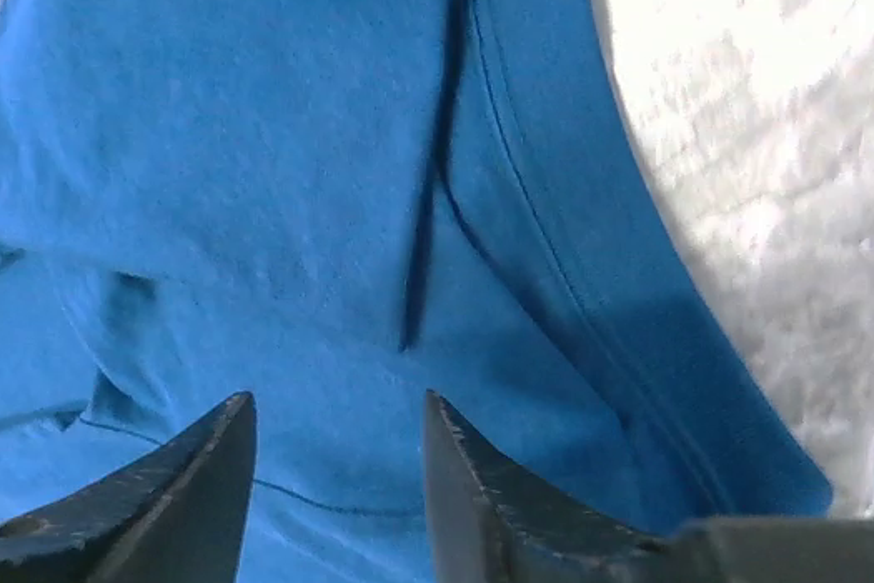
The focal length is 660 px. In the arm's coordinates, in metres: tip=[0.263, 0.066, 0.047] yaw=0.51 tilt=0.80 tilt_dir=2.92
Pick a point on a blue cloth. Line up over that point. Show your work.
Blue cloth: pixel (318, 172)
Spot straight below the gripper: (416, 362)
Offset right in the image ≈ -0.029 m
Offset up in the image ≈ 0.047 m
Image right, in the arm's axes = (cos(yaw), sin(yaw)) = (cos(0.51), sin(0.51)) = (0.873, 0.488)
Image up, in the arm's axes = (-sin(yaw), cos(yaw)) = (-0.488, 0.873)
Move = offset right × image right + offset up × image up = -0.029 × (0.873, 0.488) + 0.047 × (-0.488, 0.873) = (-0.048, 0.027) m
New position = tip + move = (0.263, 0.066) + (-0.048, 0.027) = (0.215, 0.093) m
Distance to move = √((-0.048)² + 0.027²) = 0.055 m
Lined up already (within 0.02 m)? 0.055 ≥ 0.02, so no
